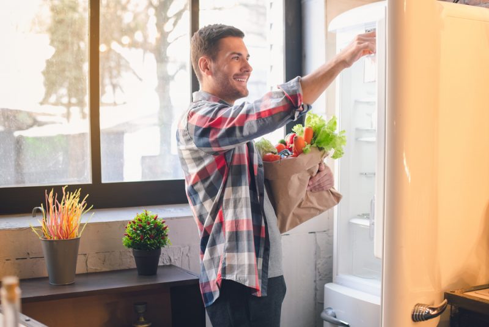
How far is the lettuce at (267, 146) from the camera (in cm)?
196.4
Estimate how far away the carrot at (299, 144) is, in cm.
190.3
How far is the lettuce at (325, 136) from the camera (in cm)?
195.7
